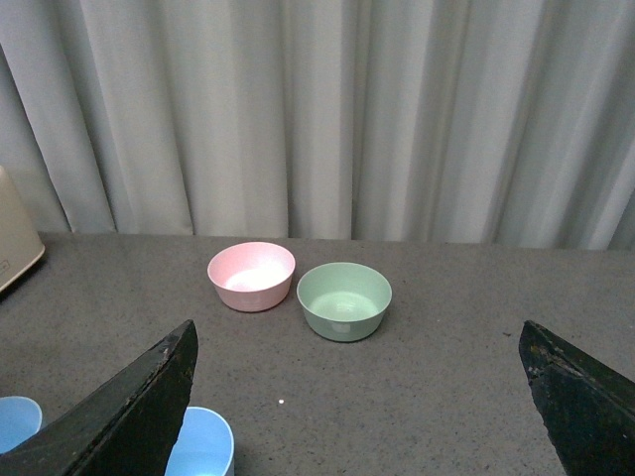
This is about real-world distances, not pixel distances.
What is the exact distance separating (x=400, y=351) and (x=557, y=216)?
0.407 metres

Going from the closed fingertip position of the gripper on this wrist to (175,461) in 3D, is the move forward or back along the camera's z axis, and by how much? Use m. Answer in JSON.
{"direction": "forward", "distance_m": 0.225}

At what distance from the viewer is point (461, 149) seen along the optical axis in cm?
65.2

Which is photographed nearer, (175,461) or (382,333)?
(175,461)

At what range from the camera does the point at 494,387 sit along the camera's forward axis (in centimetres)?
42.2

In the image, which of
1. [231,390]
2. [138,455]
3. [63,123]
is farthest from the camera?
[63,123]

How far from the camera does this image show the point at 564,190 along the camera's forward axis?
0.641 metres

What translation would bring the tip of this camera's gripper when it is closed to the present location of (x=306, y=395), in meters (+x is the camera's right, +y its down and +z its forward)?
(-0.020, 0.138, 0.314)

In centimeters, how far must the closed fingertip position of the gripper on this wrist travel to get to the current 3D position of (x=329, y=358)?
37.4

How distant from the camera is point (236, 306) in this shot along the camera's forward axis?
1.718ft

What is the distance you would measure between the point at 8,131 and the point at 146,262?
0.969 ft

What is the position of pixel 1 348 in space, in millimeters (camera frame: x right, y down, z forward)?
(-383, 128, 474)

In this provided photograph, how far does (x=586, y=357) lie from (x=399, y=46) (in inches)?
22.59

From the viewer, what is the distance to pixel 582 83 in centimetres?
56.7

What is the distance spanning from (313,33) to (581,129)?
0.424 meters

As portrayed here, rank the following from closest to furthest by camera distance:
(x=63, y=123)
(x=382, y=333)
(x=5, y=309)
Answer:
(x=382, y=333) < (x=5, y=309) < (x=63, y=123)

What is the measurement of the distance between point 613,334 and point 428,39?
1.494 ft

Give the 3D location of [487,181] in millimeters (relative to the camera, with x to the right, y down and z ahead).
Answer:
(280, -100, 649)

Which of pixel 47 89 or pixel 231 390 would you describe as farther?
pixel 47 89

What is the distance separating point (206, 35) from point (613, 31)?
54.8 cm

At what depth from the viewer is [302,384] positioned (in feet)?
1.396

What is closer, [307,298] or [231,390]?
[231,390]

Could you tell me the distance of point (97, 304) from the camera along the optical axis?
21.40 inches

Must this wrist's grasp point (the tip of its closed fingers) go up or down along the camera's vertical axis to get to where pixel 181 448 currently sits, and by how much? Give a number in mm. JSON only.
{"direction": "down", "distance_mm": 148}

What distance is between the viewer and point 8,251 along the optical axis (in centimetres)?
55.7

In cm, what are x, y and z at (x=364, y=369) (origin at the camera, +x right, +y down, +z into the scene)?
(5.2, 14.3, 44.4)

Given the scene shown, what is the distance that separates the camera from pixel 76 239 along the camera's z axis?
2.277 ft
